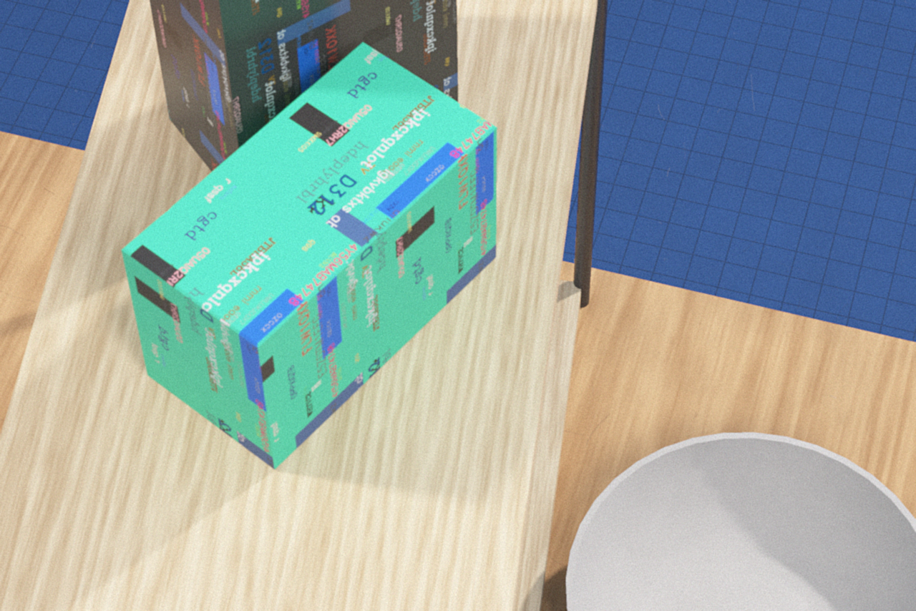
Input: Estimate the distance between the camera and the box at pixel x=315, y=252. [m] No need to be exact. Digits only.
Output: 0.77
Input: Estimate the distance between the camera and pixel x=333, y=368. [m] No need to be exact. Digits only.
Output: 0.80
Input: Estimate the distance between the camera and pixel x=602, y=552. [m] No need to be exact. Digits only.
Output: 1.02
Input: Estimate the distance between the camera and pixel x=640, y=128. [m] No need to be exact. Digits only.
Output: 2.26
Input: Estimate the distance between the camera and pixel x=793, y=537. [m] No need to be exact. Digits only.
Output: 1.04
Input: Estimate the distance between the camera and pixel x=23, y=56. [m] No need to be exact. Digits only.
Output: 2.33
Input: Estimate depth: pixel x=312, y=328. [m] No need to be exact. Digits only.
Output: 0.77
